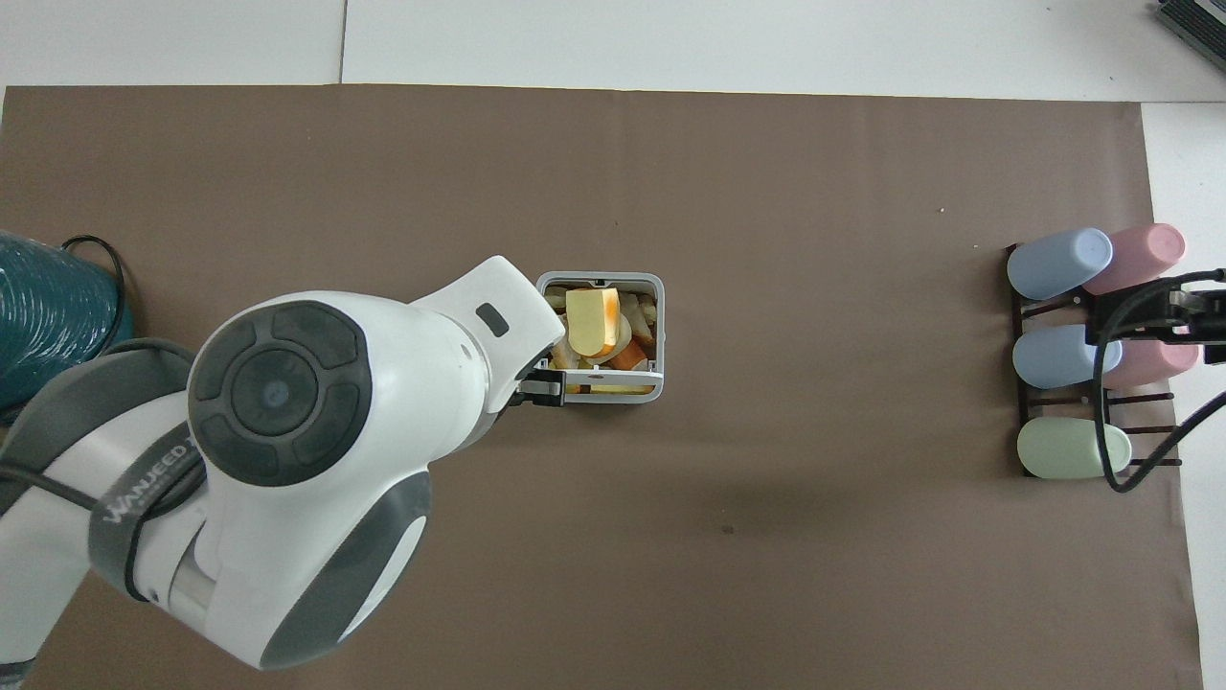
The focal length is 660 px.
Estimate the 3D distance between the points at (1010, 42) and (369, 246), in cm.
95.9
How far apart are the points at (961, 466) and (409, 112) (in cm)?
89.0
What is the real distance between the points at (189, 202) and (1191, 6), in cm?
140.9
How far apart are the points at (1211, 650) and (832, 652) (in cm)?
47.9
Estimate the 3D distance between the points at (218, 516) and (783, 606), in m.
0.742
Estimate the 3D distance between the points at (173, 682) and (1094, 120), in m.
1.432
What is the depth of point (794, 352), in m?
0.885
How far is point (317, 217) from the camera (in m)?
0.895
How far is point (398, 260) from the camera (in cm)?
89.2
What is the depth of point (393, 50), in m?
0.935
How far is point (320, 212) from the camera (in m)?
0.896
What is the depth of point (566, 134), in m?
0.926
